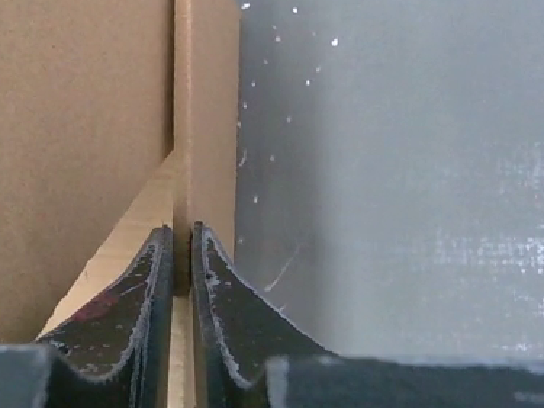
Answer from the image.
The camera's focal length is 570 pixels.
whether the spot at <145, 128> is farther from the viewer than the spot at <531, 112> No
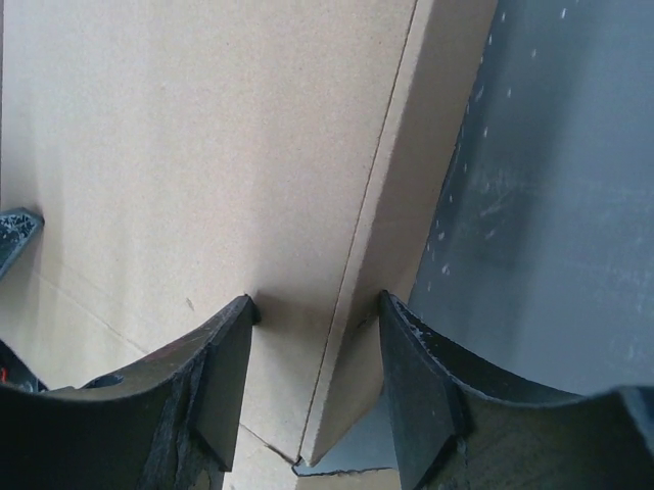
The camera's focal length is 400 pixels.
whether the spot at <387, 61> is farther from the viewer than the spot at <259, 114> No
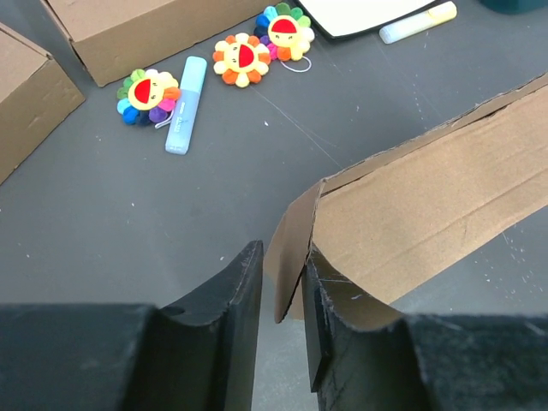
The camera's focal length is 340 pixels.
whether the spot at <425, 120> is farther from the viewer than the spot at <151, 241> Yes
